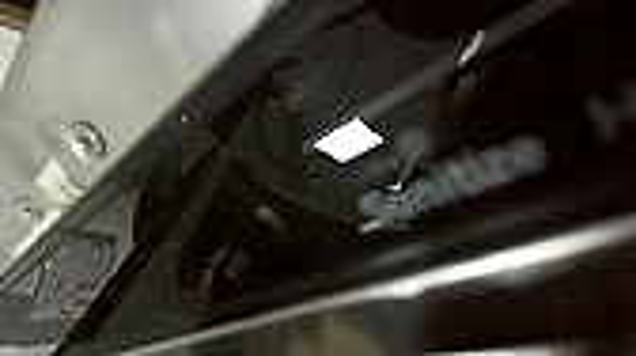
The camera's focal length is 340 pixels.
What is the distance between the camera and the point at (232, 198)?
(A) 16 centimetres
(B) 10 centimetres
(B) 10 centimetres
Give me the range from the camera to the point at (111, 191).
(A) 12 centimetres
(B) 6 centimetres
(A) 12 centimetres
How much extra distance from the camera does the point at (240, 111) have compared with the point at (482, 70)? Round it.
3 centimetres.
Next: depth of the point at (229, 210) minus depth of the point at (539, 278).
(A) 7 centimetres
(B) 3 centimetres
(B) 3 centimetres
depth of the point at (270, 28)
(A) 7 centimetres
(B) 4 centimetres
(A) 7 centimetres
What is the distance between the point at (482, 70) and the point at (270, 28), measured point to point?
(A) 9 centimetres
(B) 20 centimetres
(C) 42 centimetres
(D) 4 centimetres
(D) 4 centimetres
